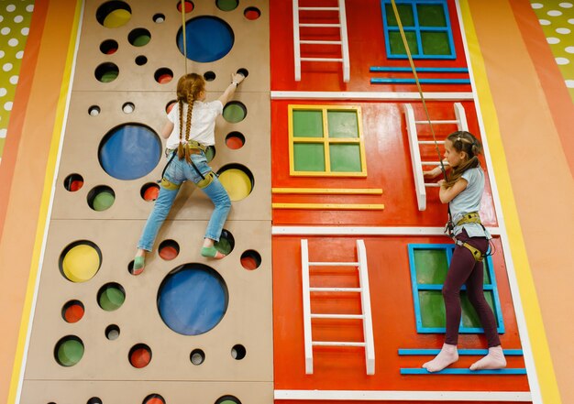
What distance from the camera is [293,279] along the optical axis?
274cm

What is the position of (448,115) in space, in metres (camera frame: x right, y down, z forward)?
(1.03, -0.55, 3.17)

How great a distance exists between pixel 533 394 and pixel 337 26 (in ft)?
8.04

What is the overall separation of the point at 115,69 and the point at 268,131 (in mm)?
1147

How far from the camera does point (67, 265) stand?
2.80m

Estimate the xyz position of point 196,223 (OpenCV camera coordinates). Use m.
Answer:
(-0.52, 0.13, 2.85)

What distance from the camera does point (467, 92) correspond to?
3.24 metres

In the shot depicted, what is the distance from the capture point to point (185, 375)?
2537mm

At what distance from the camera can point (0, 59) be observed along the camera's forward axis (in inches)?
133

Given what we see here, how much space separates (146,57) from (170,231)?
1.23 m

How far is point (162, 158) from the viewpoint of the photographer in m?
3.01

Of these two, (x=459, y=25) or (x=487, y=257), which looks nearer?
(x=487, y=257)

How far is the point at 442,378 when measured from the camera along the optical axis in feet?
8.41

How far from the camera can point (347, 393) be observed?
2514 mm

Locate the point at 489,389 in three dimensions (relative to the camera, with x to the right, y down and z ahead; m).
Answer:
(1.04, 0.96, 2.55)

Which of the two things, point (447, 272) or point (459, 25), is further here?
point (459, 25)

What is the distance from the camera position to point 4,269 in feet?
9.05

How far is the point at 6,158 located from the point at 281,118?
5.60 ft

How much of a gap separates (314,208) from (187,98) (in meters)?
0.95

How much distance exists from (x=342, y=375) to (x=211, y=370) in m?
0.67
